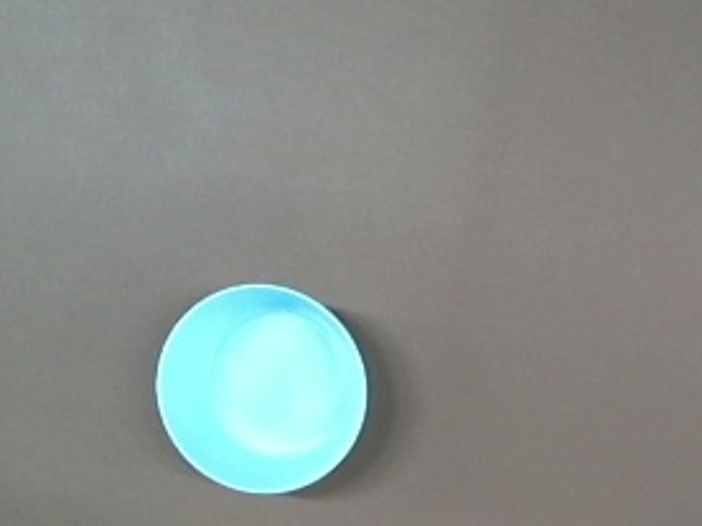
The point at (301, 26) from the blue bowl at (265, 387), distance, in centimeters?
21.3 centimeters
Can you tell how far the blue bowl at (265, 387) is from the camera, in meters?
0.607 meters
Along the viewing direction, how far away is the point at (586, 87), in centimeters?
57.7 centimeters
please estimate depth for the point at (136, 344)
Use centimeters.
62.5 centimeters
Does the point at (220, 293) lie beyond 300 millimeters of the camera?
Yes
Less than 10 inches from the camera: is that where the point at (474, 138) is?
No
